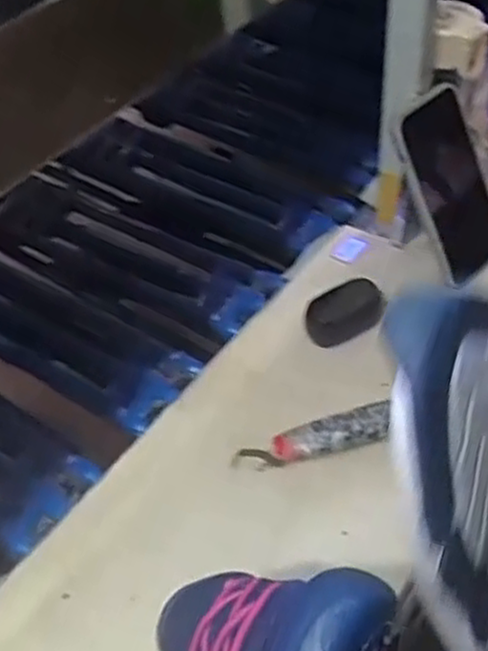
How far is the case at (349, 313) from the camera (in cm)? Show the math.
Opposite edges: (306, 331), (383, 293)
True size ~ 7.2 cm
Size in the image = sqrt((383 - 306)**2 + (331 - 293)**2) = 86 px
Focal length ~ 760 px
Distance = focal length * true size / size in the image = 760 * 7.2 / 86 = 63.6 cm
